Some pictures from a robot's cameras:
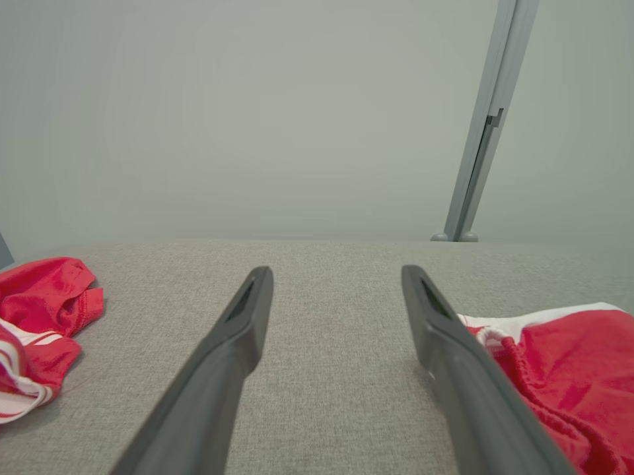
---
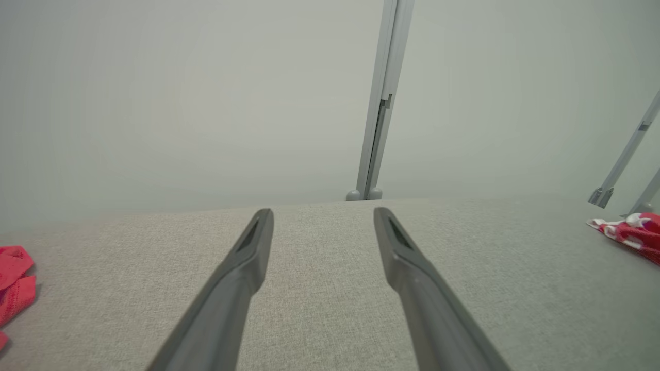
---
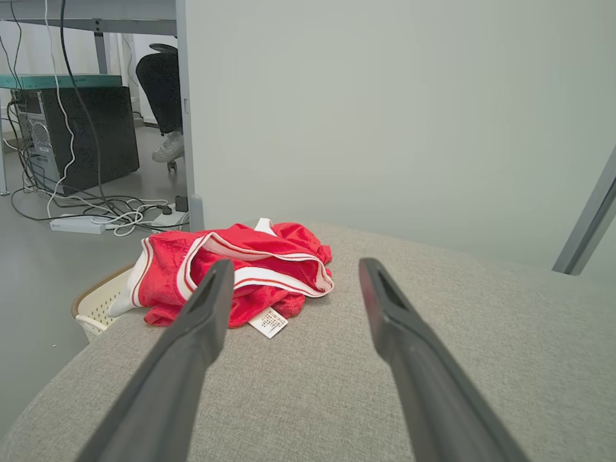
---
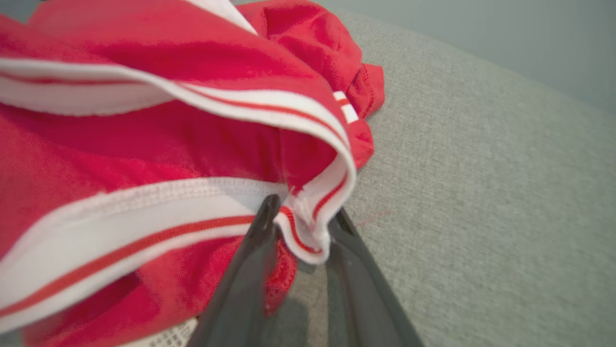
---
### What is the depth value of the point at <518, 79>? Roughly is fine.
17 centimeters

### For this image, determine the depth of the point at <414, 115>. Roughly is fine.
13 centimeters

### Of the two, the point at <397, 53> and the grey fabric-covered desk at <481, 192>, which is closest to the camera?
the grey fabric-covered desk at <481, 192>

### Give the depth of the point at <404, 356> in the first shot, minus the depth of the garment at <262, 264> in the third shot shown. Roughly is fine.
-11 centimeters

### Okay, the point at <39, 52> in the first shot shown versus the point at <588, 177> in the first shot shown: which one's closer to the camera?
the point at <39, 52> in the first shot shown

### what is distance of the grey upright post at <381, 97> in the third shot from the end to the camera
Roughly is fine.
62 centimeters

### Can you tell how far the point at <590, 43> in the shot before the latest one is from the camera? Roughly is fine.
57 centimeters

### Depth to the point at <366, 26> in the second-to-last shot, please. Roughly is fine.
67 centimeters

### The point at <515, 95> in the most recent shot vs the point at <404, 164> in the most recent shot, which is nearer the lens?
the point at <404, 164> in the most recent shot

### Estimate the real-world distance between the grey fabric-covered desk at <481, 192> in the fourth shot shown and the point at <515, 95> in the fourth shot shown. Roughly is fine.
10 centimeters

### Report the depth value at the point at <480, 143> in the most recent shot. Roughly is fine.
12 centimeters

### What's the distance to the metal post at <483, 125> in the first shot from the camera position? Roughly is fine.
60 centimeters

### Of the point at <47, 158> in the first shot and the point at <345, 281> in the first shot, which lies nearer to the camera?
the point at <345, 281> in the first shot

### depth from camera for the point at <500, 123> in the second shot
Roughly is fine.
73 centimeters

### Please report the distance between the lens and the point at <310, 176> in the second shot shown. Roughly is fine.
67 centimeters

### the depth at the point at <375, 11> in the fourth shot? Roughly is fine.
21 centimeters

